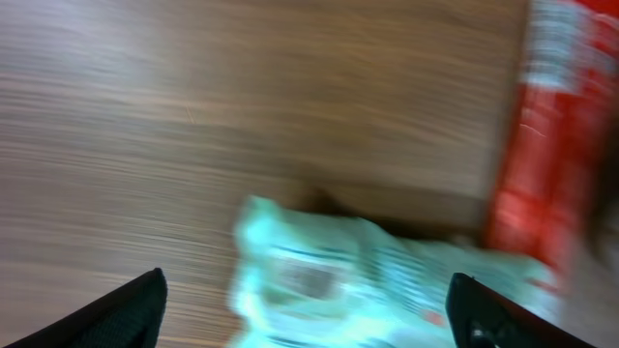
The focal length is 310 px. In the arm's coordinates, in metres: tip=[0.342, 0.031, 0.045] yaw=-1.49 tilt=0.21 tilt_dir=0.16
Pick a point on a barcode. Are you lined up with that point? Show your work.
Barcode: at (557, 28)
Spot straight below the gripper: (308, 225)
Offset right in the picture ≈ 0.100 m
Offset up in the picture ≈ 0.084 m
Picture right, in the arm's axes = (cos(yaw), sin(yaw)) = (cos(-1.49), sin(-1.49)) = (0.081, -0.997)
Picture up, in the arm's axes = (-sin(yaw), cos(yaw)) = (0.997, 0.081)
Move = offset right * picture right + offset up * picture up = 0.100 * (0.081, -0.997) + 0.084 * (0.997, 0.081) = (0.092, -0.093) m
Goal = tip + move = (0.342, 0.031) + (0.092, -0.093) = (0.434, -0.062) m
Length of the move = sqrt(0.092^2 + (-0.093)^2) = 0.131 m
Lined up (within 0.02 m)? 0.131 >= 0.02, so no
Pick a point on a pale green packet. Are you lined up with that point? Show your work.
Pale green packet: at (340, 285)
Spot straight below the gripper: (308, 225)
Offset right in the picture ≈ 0.014 m
Offset up in the picture ≈ -0.026 m
Picture right, in the arm's axes = (cos(yaw), sin(yaw)) = (cos(-1.49), sin(-1.49)) = (0.081, -0.997)
Picture up, in the arm's axes = (-sin(yaw), cos(yaw)) = (0.997, 0.081)
Move = offset right * picture right + offset up * picture up = 0.014 * (0.081, -0.997) + (-0.026) * (0.997, 0.081) = (-0.025, -0.016) m
Goal = tip + move = (0.342, 0.031) + (-0.025, -0.016) = (0.317, 0.015) m
Length of the move = sqrt((-0.025)^2 + (-0.016)^2) = 0.030 m
Lined up (within 0.02 m)? 0.030 >= 0.02, so no
